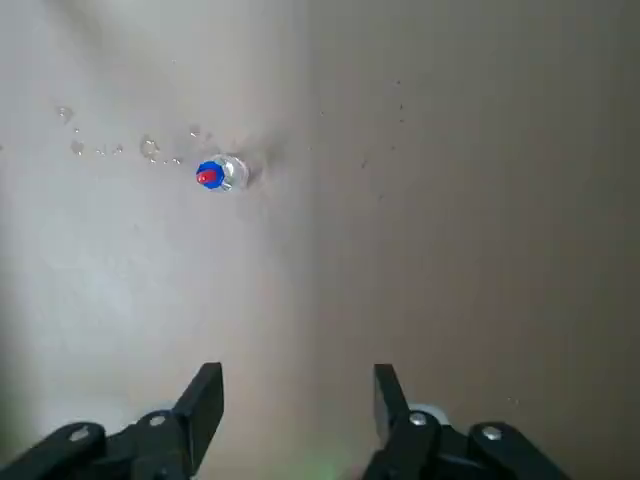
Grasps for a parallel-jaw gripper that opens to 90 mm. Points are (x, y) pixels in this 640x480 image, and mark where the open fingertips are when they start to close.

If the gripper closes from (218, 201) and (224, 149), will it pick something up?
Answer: Yes

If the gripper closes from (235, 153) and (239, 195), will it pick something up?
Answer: No

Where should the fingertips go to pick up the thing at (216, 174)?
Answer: [[219, 153], [221, 195]]

